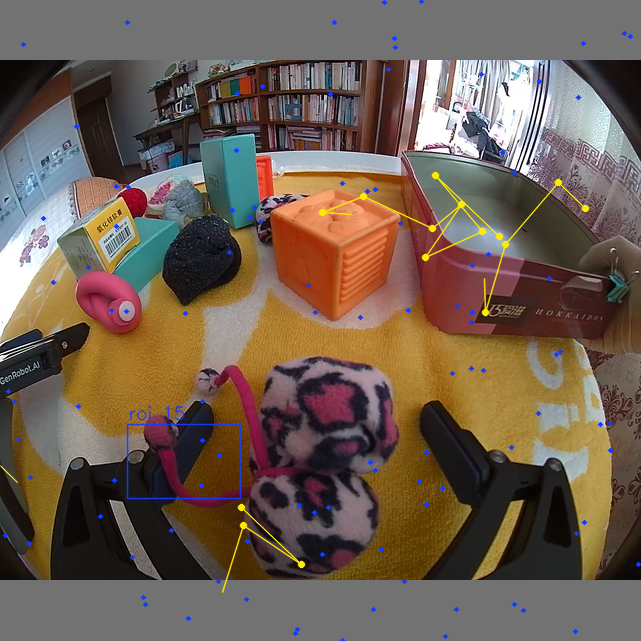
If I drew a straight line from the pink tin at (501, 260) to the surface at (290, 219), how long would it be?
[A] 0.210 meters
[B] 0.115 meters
B
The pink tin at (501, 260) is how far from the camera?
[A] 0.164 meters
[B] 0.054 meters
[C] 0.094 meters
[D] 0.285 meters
C
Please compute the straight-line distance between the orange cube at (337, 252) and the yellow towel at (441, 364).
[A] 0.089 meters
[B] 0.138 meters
A
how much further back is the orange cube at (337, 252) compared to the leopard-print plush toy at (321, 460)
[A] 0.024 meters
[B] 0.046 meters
B
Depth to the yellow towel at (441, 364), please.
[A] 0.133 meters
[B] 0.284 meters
A
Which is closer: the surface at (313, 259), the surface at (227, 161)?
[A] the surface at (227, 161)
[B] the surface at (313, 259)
B
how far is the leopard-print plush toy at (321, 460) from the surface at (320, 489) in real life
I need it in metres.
0.010 meters
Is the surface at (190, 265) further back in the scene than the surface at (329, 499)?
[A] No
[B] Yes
B
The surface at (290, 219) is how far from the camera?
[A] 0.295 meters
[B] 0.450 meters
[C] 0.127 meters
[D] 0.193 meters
C
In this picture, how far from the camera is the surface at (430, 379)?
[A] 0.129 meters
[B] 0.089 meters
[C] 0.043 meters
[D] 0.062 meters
A
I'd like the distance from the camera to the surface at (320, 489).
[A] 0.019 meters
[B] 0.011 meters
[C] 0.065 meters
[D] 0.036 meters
C
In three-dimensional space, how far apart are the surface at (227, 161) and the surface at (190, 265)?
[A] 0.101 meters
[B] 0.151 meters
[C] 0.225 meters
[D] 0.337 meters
A
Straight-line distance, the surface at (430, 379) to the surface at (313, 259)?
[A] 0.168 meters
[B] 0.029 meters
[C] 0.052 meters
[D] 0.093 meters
D
